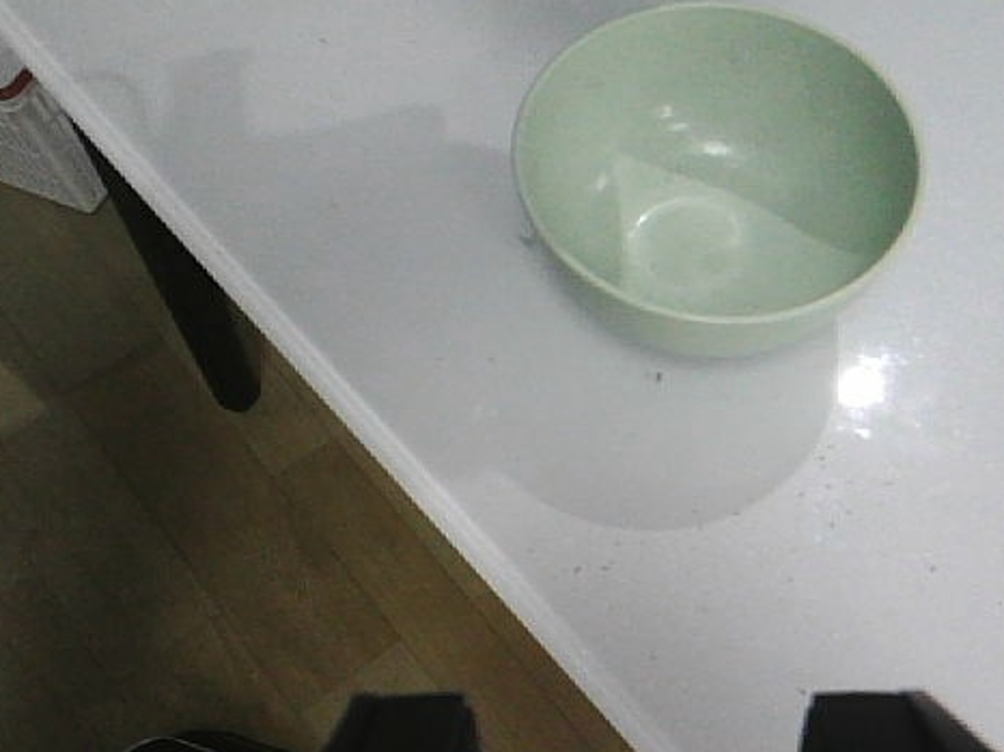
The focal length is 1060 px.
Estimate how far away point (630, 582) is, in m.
0.34
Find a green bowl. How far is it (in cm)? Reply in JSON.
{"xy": [716, 162], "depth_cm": 40.8}
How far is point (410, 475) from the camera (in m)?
0.36
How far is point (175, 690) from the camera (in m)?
1.12
